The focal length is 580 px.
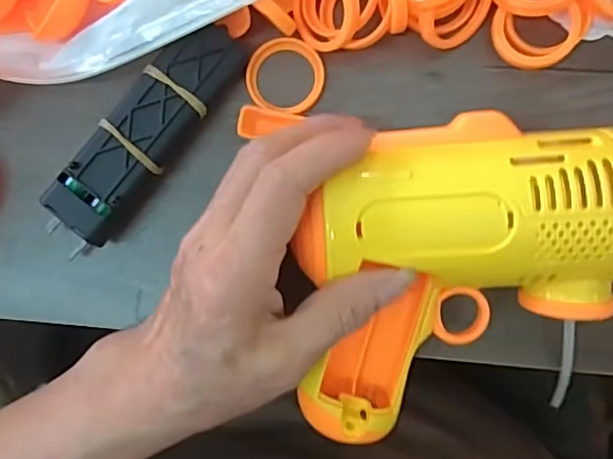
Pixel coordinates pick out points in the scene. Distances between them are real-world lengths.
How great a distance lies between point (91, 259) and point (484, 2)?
0.691ft

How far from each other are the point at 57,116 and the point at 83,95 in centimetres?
1.6

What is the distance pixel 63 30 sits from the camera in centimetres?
25.3

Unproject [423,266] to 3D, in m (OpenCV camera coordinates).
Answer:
(0.042, 0.013, 0.218)

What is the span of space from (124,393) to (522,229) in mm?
158

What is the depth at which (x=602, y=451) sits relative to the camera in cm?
39.8

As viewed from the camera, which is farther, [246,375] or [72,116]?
[72,116]

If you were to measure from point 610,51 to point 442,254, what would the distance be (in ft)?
0.43

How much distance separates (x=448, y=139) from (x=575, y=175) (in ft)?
0.15

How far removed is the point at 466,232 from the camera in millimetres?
214

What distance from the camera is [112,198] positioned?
245 mm

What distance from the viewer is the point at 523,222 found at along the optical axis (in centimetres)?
21.2

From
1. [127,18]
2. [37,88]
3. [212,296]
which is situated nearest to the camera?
[212,296]

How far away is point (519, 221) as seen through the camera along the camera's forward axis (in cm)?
21.2

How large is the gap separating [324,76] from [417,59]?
43 mm

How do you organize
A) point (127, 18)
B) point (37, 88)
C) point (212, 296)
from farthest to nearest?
1. point (37, 88)
2. point (127, 18)
3. point (212, 296)

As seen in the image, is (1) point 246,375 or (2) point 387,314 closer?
(1) point 246,375

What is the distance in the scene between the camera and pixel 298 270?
0.763 ft

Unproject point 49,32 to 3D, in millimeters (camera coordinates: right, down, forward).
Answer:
(-115, -88, 249)

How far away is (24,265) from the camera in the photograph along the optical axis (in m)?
0.27

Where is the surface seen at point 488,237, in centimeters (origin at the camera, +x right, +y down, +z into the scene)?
(6.3, 0.3, 21.4)

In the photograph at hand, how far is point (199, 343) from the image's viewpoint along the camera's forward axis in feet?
0.66
